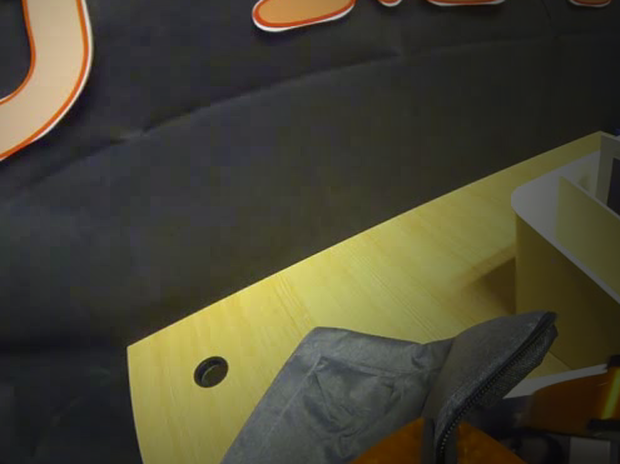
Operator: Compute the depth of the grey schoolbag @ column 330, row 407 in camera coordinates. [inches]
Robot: I'd say 15.0 inches.
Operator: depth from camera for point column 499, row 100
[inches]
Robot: 23.5 inches.
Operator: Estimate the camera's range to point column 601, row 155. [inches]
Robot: Roughly 13.3 inches.
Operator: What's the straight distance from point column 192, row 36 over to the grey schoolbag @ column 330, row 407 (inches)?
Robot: Approximately 18.3 inches.
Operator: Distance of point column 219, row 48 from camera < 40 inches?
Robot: Yes
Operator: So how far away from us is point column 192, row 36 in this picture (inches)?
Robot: Somewhere near 14.9 inches.
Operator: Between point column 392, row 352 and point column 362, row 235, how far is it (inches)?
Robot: About 11.7 inches, straight-line.
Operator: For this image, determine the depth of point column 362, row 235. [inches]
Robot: Looks like 26.7 inches.
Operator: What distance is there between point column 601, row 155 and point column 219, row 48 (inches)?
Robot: 17.3 inches
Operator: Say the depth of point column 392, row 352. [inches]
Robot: It's about 16.5 inches away.
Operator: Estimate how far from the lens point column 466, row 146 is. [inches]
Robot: Somewhere near 25.3 inches.
